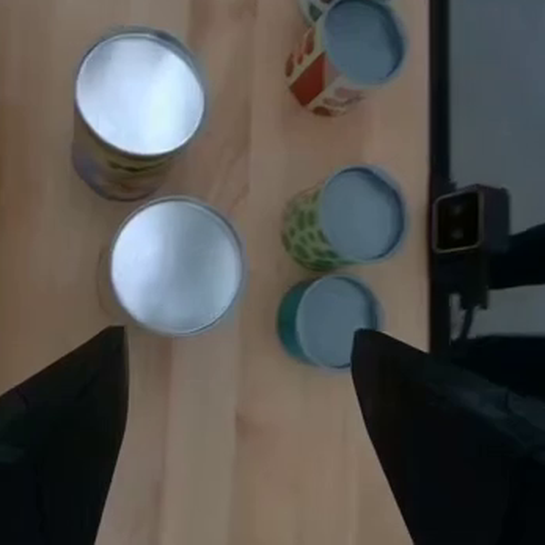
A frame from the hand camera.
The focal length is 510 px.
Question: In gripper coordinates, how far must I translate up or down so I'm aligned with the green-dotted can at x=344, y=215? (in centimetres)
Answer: The up/down move of the end effector in its own frame that lines it up with the green-dotted can at x=344, y=215 is 2.4 cm down.

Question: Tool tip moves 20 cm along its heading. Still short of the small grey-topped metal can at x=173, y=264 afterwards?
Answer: nope

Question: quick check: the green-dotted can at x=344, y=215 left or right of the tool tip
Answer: Right, no doubt.

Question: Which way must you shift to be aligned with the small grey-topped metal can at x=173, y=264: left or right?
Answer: Left.

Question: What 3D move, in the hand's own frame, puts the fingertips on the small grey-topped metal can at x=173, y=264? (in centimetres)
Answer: Go 2.5 cm to the left, 2.7 cm down and 13.4 cm forward.

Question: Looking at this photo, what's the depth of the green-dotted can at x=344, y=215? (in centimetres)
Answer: About 32.0 cm.

